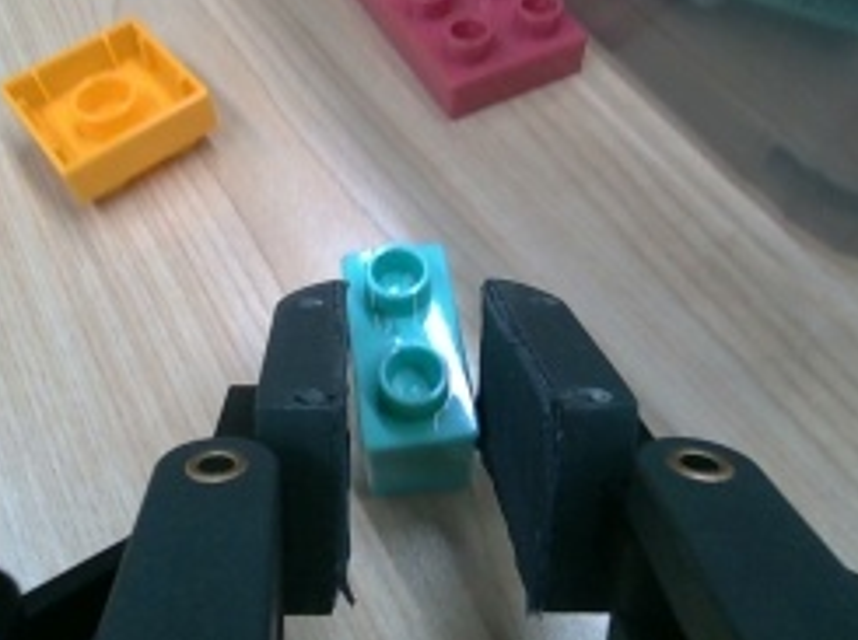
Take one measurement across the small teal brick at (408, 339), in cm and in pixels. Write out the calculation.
Real size ≈ 3.5 cm
Opposite edges: (400, 245), (423, 492)
Size in the image = √((423 − 400)² + (492 − 245)²) = 248 px
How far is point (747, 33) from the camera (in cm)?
15.7
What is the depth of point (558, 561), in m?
0.076
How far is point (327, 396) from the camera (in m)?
0.073
